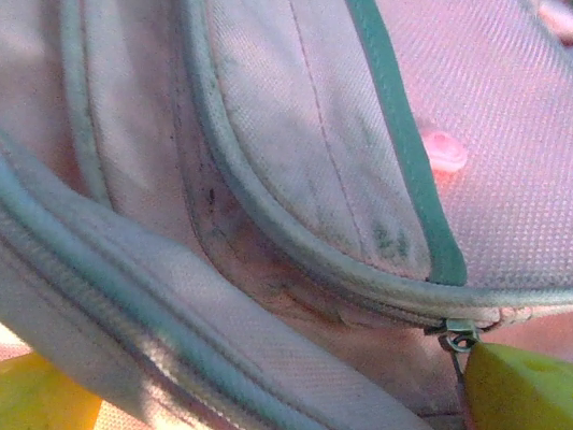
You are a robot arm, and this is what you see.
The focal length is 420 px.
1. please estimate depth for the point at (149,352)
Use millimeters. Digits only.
68
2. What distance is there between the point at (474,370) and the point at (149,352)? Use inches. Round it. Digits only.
3
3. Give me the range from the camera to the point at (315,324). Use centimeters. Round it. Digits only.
10
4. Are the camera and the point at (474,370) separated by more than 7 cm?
yep
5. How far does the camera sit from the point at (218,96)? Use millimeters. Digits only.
102
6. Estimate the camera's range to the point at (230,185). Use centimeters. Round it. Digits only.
10
